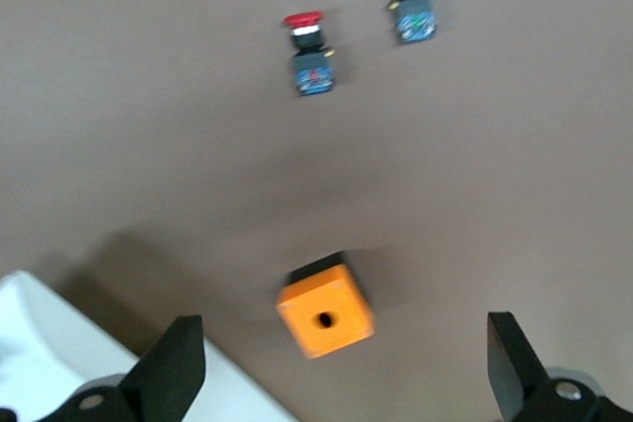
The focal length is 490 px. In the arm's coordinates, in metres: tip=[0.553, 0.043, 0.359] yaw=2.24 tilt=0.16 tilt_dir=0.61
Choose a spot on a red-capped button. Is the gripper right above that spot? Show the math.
Red-capped button: at (310, 55)
Going straight down, the gripper lands at: (366, 110)
Offset right in the image ≈ -0.053 m
Offset up in the image ≈ 0.061 m
Image right, in the arm's axes = (cos(yaw), sin(yaw)) = (cos(2.24), sin(2.24)) = (-0.620, 0.784)
Image up, in the arm's axes = (-sin(yaw), cos(yaw)) = (-0.784, -0.620)
Move = offset right × image right + offset up × image up = -0.053 × (-0.620, 0.784) + 0.061 × (-0.784, -0.620) = (-0.015, -0.079) m
New position = tip + move = (0.553, 0.043) + (-0.015, -0.079) = (0.538, -0.036) m
Distance to move = √((-0.015)² + (-0.079)²) = 0.080 m
Lined up (within 0.02 m)? 0.080 ≥ 0.02, so no
